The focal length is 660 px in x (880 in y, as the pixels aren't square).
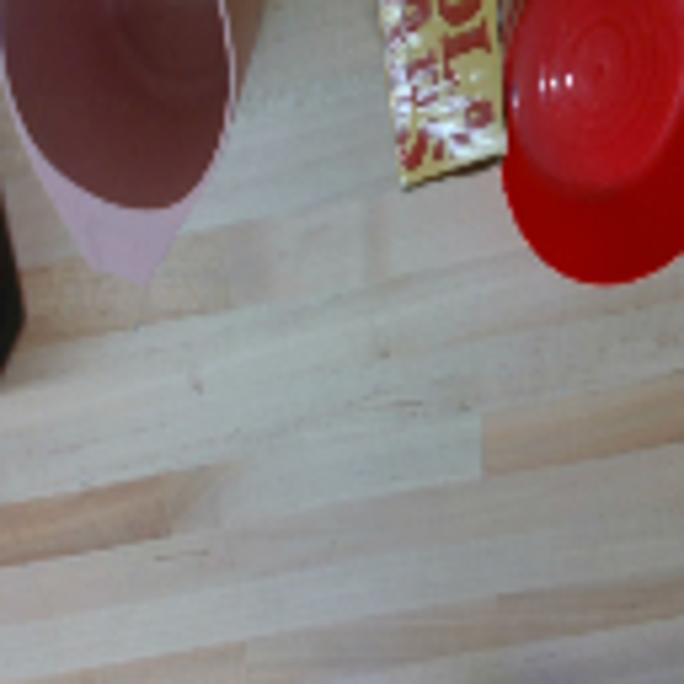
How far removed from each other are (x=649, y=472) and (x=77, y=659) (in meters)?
0.369

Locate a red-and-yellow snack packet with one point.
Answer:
(440, 77)

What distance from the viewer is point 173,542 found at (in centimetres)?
40.4

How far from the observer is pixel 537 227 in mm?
305

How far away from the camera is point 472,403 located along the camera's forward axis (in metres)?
0.370

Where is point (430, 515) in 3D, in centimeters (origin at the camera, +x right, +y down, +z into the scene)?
(5.2, 7.9, 39.7)

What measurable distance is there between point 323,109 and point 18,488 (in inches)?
9.67

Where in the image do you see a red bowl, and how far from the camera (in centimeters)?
(601, 136), 31.9 centimeters

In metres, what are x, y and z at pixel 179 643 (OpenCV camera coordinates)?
(-0.106, 0.148, 0.432)

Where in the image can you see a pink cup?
(120,109)

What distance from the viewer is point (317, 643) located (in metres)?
0.433

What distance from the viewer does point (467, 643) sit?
433mm

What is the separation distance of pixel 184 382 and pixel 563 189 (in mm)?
212

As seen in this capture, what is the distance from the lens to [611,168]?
12.53 inches

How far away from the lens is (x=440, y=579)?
0.414m

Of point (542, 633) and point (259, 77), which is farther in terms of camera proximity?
point (542, 633)

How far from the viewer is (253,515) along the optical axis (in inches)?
15.64

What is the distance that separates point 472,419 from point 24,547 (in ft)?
0.908
